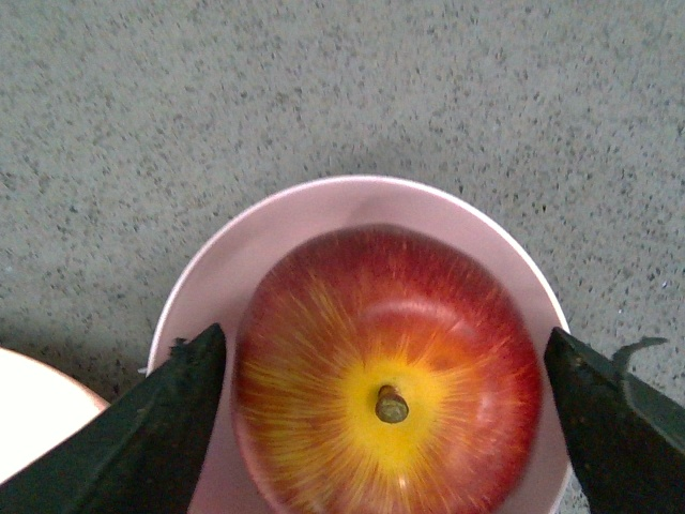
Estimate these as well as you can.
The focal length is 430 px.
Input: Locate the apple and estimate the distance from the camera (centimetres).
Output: (387, 403), 8 cm
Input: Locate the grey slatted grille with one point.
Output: I don't see any grey slatted grille in this image.
